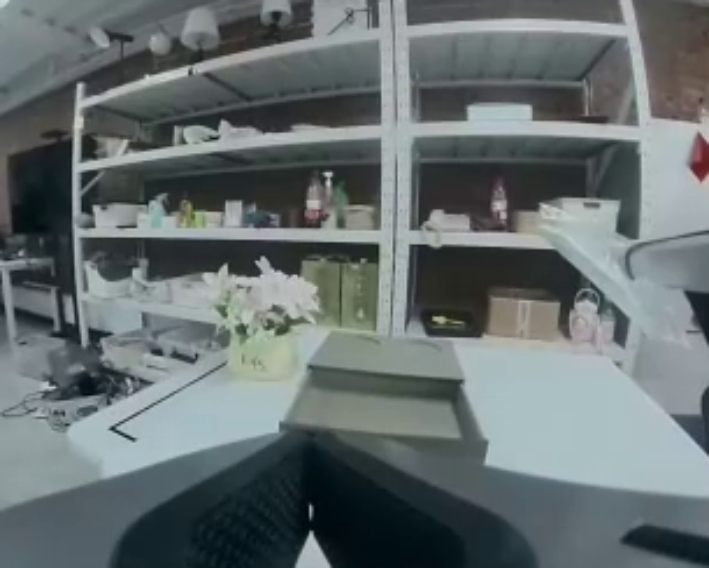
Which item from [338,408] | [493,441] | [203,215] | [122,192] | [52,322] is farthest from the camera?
[52,322]

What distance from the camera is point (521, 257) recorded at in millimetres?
1881

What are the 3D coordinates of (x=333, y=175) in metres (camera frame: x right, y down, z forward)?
(-0.115, -0.640, 2.017)

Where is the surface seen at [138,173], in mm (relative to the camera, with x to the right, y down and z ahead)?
(-1466, -759, 2049)

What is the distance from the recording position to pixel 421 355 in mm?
604

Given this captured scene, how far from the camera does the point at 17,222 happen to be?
7.077 ft

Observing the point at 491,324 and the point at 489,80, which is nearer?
the point at 491,324

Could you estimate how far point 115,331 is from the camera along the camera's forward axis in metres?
2.657

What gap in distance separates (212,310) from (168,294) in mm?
290

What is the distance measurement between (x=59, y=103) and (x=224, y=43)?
2061mm

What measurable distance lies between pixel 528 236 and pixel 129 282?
203.9 centimetres

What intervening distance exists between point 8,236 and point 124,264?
8.640 feet

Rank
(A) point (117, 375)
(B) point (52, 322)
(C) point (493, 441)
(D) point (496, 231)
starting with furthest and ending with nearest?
(B) point (52, 322) > (A) point (117, 375) > (D) point (496, 231) > (C) point (493, 441)

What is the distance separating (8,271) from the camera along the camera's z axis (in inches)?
82.61

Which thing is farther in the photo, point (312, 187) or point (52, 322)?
point (52, 322)

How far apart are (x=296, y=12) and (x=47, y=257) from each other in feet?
9.262

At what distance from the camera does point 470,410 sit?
43.5cm

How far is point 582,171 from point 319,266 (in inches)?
59.22

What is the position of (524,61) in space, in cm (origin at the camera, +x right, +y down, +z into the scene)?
(85.5, -105.3, 147.7)

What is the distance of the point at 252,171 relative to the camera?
2127mm

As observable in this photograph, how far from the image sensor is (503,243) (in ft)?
4.298

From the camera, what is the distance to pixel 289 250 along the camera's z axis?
2.168m

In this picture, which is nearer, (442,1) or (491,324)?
(491,324)
